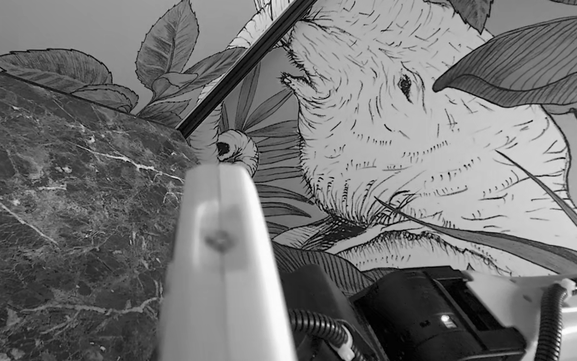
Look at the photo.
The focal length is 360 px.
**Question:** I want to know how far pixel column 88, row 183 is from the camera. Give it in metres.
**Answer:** Pixel column 88, row 183 lies at roughly 0.477 metres from the camera.

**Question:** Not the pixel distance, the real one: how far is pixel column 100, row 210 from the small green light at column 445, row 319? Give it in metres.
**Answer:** A string stretched from pixel column 100, row 210 to the small green light at column 445, row 319 would measure 0.411 metres.

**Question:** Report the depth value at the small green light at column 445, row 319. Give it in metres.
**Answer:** From the lens, the small green light at column 445, row 319 is about 0.266 metres away.

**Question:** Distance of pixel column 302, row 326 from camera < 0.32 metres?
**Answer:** yep

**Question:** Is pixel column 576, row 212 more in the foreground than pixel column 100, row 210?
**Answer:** nope

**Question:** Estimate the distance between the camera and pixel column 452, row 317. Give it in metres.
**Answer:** The camera sees pixel column 452, row 317 at a depth of 0.268 metres.

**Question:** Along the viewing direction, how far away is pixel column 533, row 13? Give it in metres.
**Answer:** Pixel column 533, row 13 has a depth from the camera of 0.794 metres.

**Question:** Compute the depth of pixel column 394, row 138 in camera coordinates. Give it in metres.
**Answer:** The picture puts pixel column 394, row 138 at a depth of 0.858 metres.

